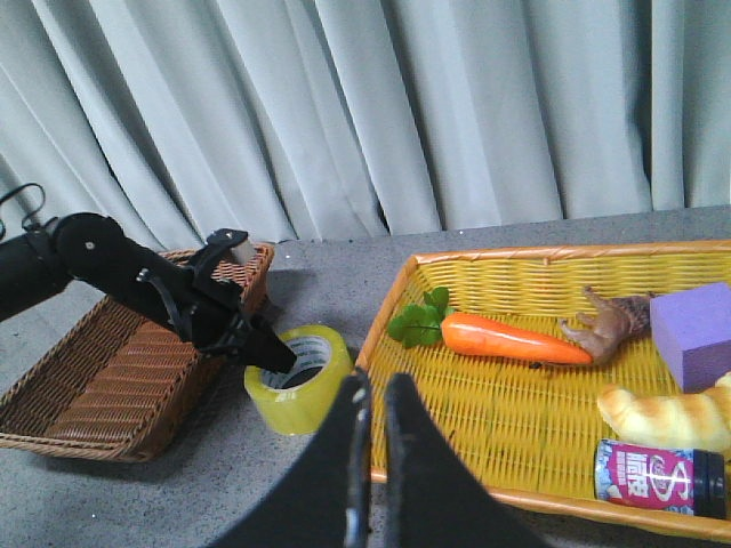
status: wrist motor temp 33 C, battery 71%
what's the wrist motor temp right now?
The wrist motor is at 33 C.
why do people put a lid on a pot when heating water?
The lid keeps heat and steam in, so the water boils faster.
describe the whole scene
A grey speckled surface sits in front of pale curtains, with an empty brown basket on the left and a yellow basket on the right holding a carrot, a purple block, a can and a few other items. A black robot arm comes in from the left with its gripper at a yellow roll of tape between the baskets. Another dark gripper is blurred in the foreground.
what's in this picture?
A black robot arm reaches toward a roll of tape on a grey surface, with a brown basket and a yellow basket of assorted items nearby.
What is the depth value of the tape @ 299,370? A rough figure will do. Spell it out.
sixty-two centimetres
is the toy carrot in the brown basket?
No, it's in the yellow one.
